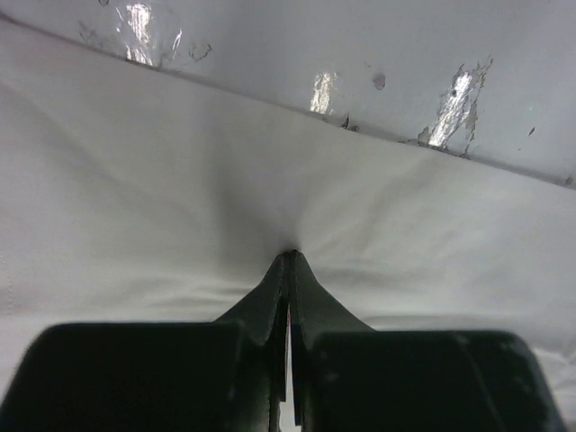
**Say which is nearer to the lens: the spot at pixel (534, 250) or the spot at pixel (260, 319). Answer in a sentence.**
The spot at pixel (260, 319) is nearer the lens.

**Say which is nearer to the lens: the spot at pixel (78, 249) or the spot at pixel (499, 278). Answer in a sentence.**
The spot at pixel (78, 249) is nearer the lens.

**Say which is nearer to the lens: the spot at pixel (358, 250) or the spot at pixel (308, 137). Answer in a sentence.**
The spot at pixel (308, 137) is nearer the lens.

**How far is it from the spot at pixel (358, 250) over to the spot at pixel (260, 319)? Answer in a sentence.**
The distance is about 83 mm.

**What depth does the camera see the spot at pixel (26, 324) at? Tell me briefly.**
Roughly 150 mm from the viewpoint.

